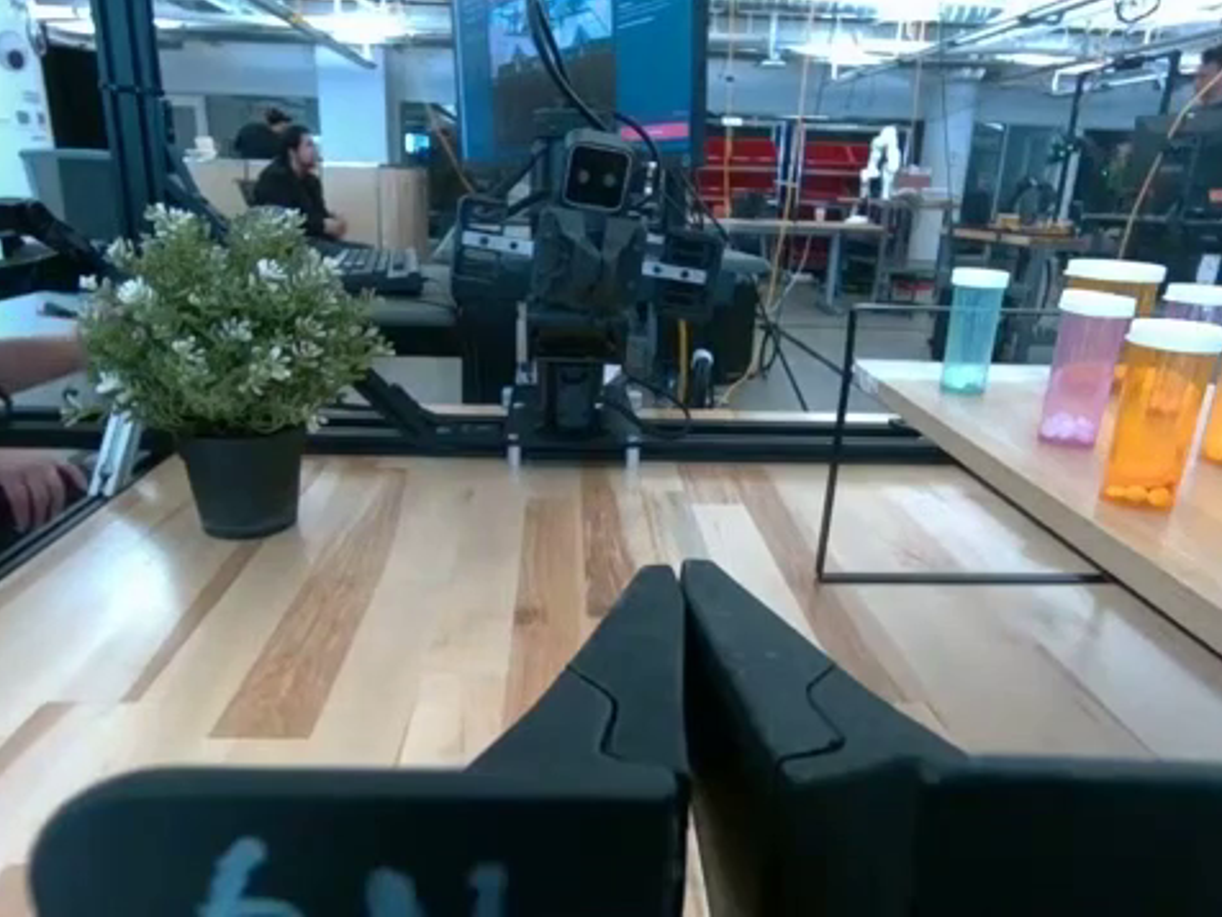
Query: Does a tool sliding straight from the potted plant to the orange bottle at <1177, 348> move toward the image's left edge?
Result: No.
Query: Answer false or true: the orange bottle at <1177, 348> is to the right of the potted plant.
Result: True.
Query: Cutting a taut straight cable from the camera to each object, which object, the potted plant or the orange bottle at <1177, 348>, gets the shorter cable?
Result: The orange bottle.
